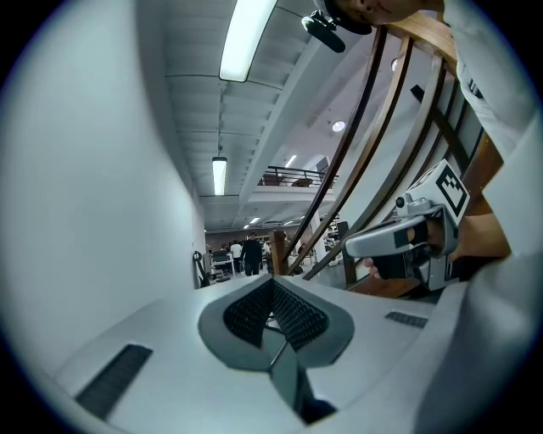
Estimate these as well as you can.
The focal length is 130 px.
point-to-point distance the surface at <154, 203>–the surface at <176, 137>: 0.98 meters
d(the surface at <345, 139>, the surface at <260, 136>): 1.35 meters
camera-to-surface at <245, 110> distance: 1.22 meters
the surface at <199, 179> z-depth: 2.47 meters
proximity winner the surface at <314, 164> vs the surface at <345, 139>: the surface at <345, 139>
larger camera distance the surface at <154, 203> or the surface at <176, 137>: the surface at <176, 137>
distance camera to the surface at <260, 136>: 1.67 meters
